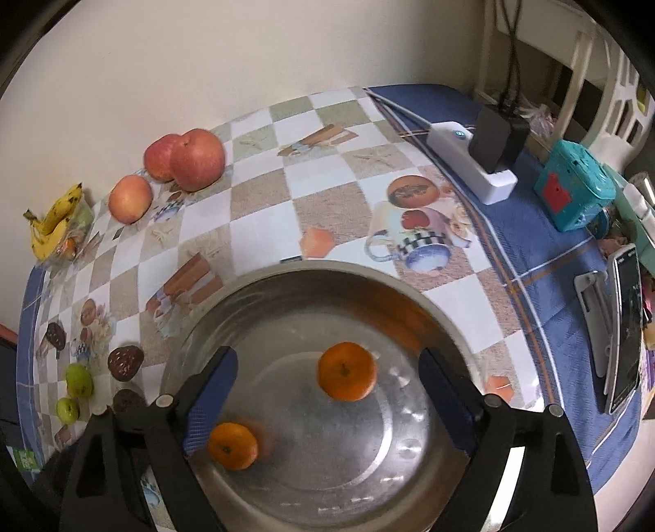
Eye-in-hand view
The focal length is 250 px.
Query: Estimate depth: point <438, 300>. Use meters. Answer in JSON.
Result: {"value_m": 0.189}
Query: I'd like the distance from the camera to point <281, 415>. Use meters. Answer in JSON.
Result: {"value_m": 0.170}
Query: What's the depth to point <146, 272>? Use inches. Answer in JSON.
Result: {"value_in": 9.4}
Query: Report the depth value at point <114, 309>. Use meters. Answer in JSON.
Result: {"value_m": 0.231}
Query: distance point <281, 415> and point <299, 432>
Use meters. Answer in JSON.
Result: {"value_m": 0.019}
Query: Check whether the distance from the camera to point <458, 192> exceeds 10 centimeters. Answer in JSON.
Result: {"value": true}
